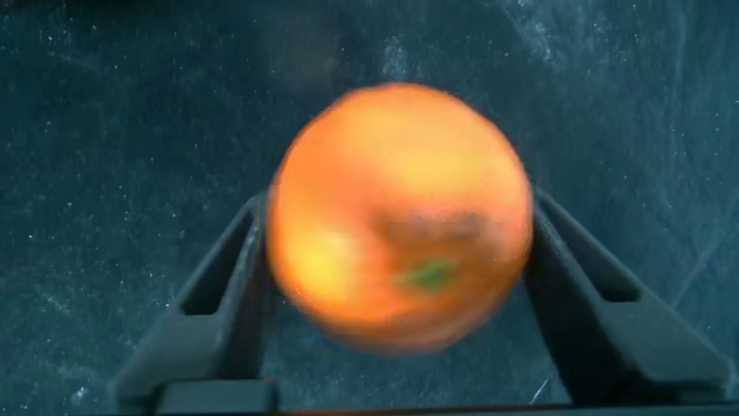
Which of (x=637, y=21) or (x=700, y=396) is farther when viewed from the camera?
(x=637, y=21)

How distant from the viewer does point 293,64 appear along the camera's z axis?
14.4 centimetres

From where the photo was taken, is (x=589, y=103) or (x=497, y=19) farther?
(x=589, y=103)

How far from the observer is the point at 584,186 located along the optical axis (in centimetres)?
20.5

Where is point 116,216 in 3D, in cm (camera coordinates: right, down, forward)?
(-8.1, 0.3, 12.2)

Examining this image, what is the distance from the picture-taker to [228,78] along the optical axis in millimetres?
135

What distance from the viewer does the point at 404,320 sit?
0.082 m

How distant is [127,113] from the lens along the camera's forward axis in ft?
0.403

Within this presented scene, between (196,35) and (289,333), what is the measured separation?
0.114 meters

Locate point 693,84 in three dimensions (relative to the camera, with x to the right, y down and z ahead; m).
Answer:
(0.217, -0.079, 0.241)

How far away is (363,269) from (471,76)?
0.431 feet

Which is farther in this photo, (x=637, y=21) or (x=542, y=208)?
(x=637, y=21)

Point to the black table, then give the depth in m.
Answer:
(104,127), 0.120 m

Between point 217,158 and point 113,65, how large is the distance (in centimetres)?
4.3

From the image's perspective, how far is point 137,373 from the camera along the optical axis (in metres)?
0.063

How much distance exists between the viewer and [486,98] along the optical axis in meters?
0.178

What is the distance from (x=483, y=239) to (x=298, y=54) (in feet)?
0.342

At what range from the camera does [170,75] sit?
0.128m
